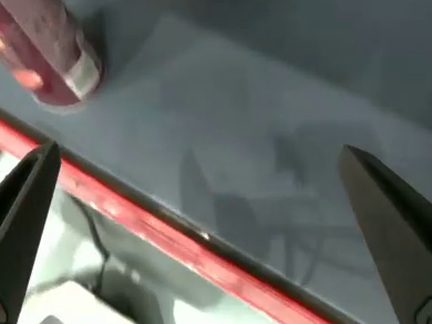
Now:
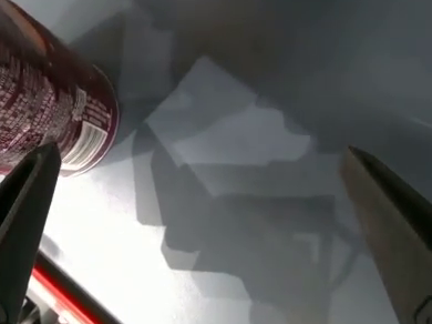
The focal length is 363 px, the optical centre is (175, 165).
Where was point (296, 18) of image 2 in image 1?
out of view
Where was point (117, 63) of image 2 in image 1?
[102, 30]
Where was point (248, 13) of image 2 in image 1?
out of view
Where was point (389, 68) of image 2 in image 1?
[272, 4]
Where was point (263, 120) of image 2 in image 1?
[199, 47]
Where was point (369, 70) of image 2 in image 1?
[260, 7]
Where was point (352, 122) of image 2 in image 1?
[255, 38]
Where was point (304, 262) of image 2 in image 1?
[238, 126]
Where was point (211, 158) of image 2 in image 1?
[168, 74]
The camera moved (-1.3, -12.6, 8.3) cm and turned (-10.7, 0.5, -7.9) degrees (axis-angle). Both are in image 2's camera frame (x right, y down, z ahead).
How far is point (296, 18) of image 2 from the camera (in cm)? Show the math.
Match in image 1: out of view, so can't triangulate
Depth by eye ≈ 20.0 cm
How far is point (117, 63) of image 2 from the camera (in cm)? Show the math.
Match in image 1: (102, 30)
Lens distortion: small
Corrected for the turn = (102, 30) rotated by (10.7, -0.5, 7.9) degrees = (118, -64)
Parallax in y = -64 − 63 = -127 px
Pixels from centre = -64 − 165 = -229 px
Depth = (focal length × move down − pixels from centre × move ahead) / parallax = (363 × (-12.6) − (-229) × 8.3) / (-127) = (-4573.8 − (-1900.7)) / (-127) = -2673.1 / (-127) = 21.0 cm
